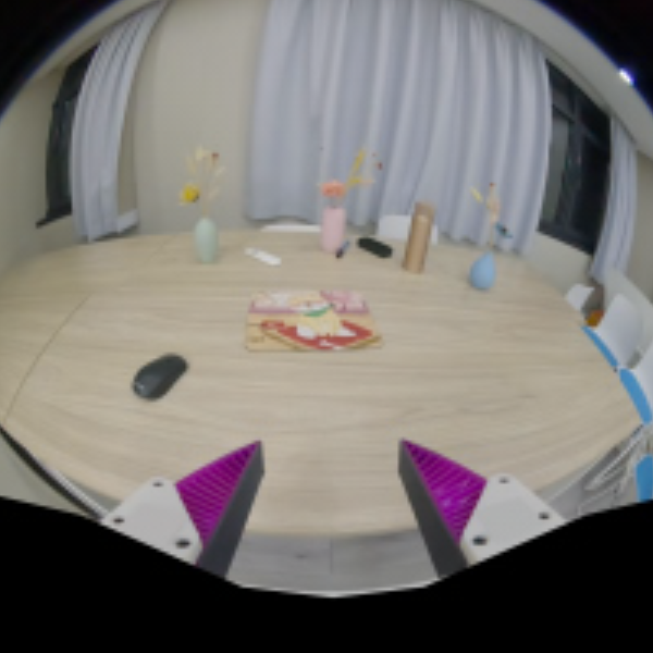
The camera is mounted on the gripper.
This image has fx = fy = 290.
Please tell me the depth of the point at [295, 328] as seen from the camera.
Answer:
About 55.4 centimetres from the camera.
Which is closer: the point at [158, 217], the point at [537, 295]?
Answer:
Pretty sure it's the point at [537, 295].
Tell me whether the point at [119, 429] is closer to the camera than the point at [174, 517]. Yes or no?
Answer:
No
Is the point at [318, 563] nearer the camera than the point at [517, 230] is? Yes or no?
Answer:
Yes
